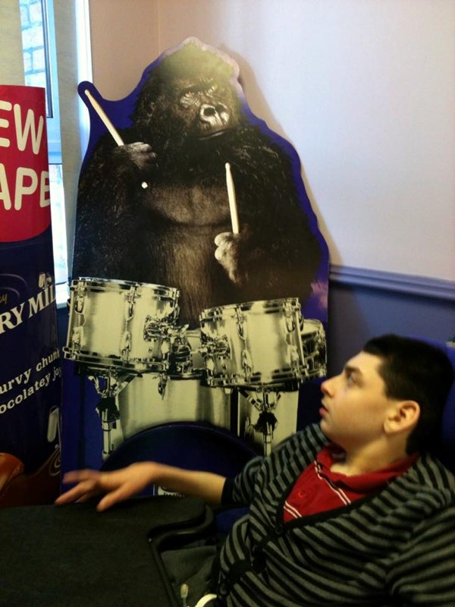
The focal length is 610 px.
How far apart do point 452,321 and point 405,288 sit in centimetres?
14

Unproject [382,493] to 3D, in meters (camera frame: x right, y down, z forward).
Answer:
(0.23, 0.28, 0.89)

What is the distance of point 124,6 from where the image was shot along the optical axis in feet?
6.10

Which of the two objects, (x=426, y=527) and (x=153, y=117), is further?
(x=153, y=117)

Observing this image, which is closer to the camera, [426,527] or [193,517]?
[426,527]

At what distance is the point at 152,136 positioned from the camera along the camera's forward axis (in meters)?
1.73

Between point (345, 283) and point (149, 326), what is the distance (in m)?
0.55

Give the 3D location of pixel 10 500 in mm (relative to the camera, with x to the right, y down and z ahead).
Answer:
(-497, 450, 1400)

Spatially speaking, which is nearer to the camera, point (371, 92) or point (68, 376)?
point (371, 92)

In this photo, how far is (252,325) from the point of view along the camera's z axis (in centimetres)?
166

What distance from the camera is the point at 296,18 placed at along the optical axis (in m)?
1.61

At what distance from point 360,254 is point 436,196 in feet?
0.82

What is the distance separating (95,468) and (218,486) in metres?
0.75

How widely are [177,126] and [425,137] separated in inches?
26.7

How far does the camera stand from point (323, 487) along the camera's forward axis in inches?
38.1

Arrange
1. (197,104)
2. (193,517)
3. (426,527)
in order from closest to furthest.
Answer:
(426,527)
(193,517)
(197,104)

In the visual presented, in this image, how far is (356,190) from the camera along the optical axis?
158 centimetres

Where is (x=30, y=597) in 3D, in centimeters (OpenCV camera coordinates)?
(-27, 41, 85)

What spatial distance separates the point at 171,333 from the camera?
1.71m

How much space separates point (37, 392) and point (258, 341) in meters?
0.58

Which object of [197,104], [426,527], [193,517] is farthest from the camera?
[197,104]

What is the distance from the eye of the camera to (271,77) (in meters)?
1.70

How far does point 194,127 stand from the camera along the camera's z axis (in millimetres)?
1710
